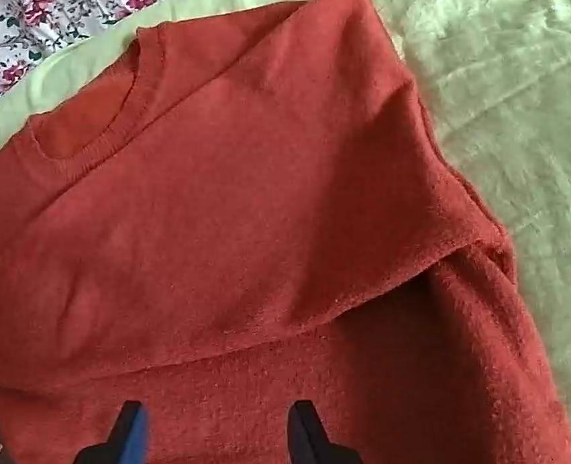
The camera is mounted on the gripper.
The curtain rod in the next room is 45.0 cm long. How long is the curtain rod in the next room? 45.0 cm
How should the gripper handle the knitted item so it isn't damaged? Pinch a fold of it gently and lift slowly, so the knit doesn't snag or stretch.
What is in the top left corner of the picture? It is a piece of white fabric with a floral print.
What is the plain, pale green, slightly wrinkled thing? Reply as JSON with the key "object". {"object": "sheet"}
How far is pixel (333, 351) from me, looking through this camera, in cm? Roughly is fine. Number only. 18
